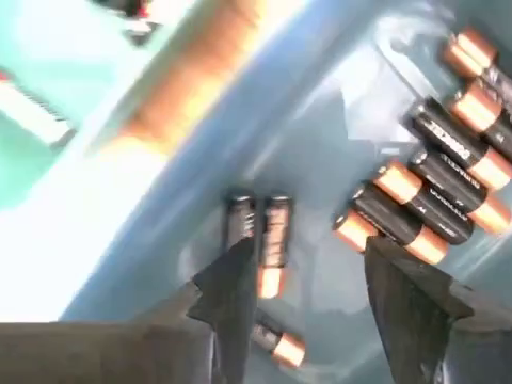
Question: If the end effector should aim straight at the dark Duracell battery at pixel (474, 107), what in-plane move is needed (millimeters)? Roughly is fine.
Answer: Right: 65 millimetres; up: 41 millimetres

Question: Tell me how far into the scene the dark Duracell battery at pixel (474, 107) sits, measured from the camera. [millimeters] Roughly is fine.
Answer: About 131 millimetres

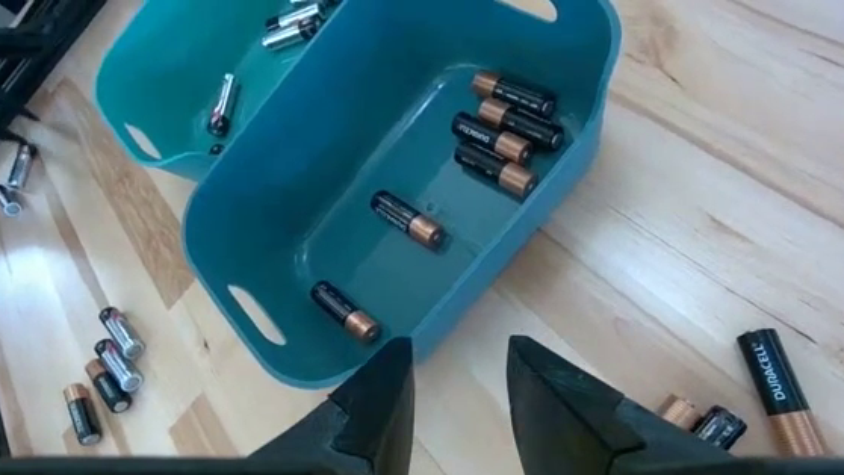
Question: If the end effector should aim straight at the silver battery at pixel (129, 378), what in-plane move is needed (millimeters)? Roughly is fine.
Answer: Left: 208 millimetres; down: 130 millimetres

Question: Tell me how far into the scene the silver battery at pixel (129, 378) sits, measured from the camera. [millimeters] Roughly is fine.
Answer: About 342 millimetres

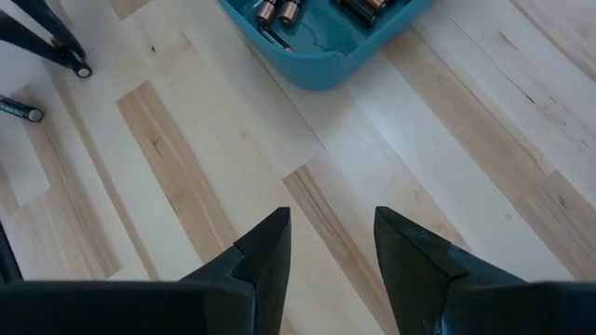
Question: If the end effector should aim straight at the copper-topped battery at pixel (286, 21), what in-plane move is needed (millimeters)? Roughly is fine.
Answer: Left: 25 millimetres; up: 86 millimetres

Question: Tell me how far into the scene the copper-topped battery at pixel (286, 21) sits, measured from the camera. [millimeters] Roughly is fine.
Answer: About 263 millimetres

